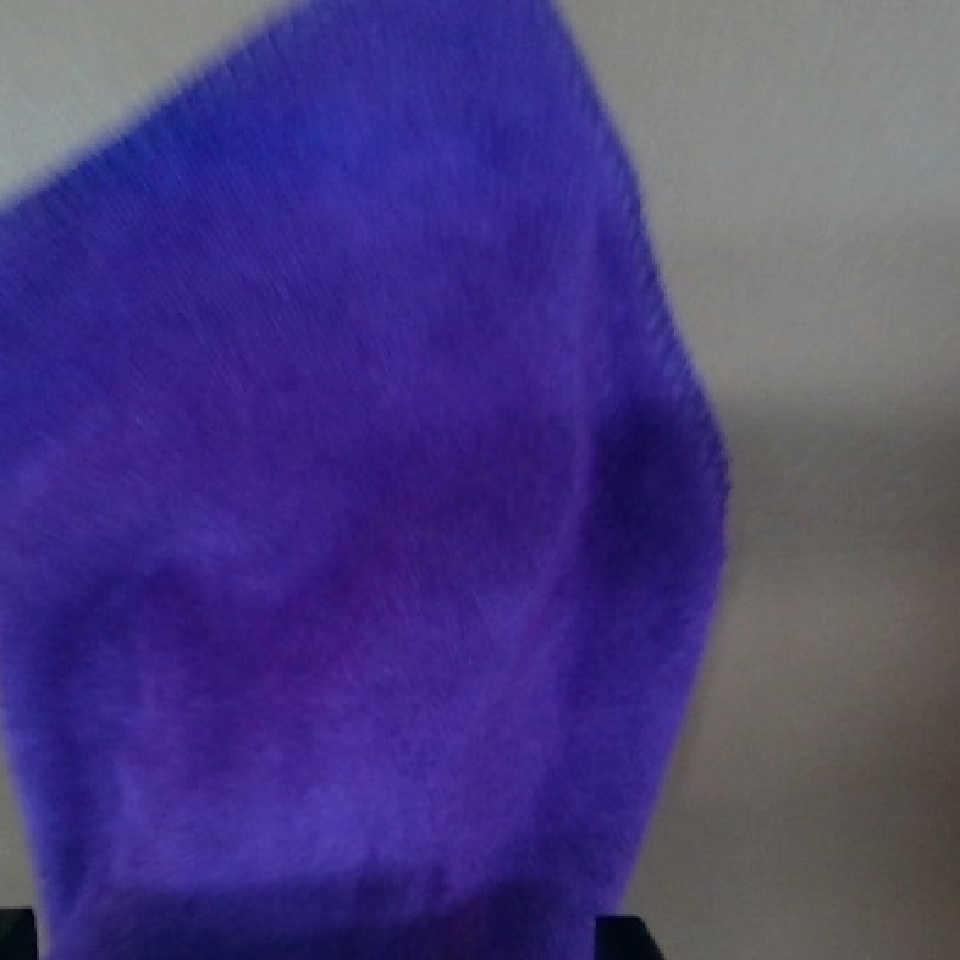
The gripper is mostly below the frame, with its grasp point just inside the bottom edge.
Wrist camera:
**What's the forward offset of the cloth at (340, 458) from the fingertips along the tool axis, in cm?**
0.6 cm.

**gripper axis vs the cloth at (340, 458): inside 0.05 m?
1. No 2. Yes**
1

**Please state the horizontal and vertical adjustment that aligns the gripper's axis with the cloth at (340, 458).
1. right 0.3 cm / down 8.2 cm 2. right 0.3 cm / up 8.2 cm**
2

